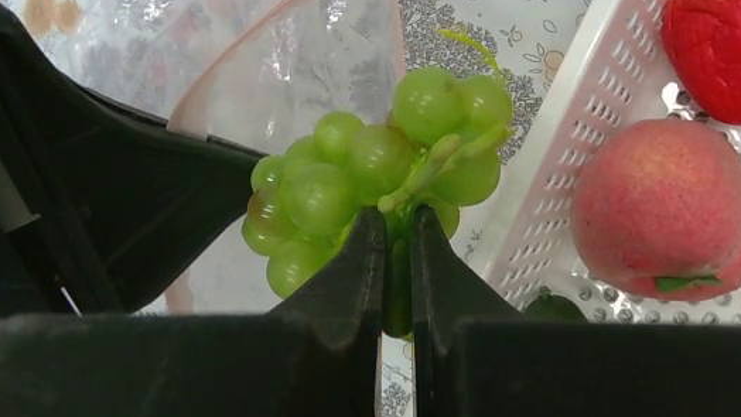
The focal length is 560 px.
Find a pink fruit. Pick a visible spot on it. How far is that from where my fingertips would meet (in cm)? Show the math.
Where the fingertips would meet: at (401, 220), depth ≈ 14.9 cm
Pink fruit: at (668, 226), depth ≈ 19.6 cm
Ahead = object depth - fingertip depth = 19.6 - 14.9 = 4.7 cm
Right of the fingertips ≈ 9.4 cm
Down from the fingertips ≈ 0.8 cm
Distance = √(ahead² + right² + down²) = √(4.7² + 9.4² + 0.8²) = 10.5 cm
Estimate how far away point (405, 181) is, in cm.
14.3
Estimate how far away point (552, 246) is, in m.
0.270
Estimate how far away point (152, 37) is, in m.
0.418
